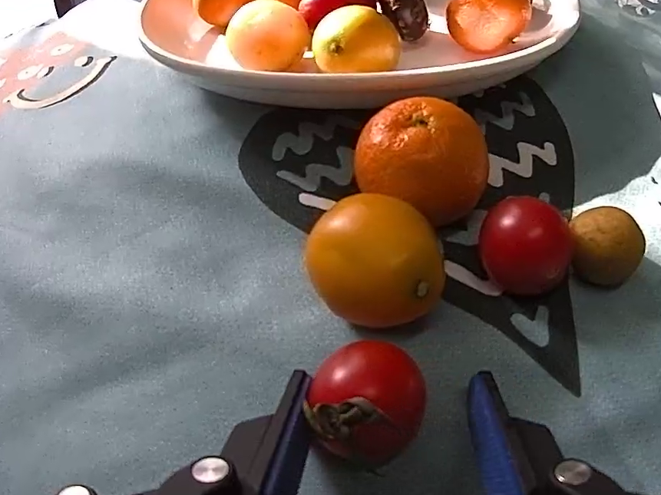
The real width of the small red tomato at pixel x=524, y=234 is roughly 3 centimeters.
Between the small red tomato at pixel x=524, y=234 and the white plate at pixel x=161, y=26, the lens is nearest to the small red tomato.
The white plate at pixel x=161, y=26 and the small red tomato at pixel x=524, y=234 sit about 22 centimeters from each other.
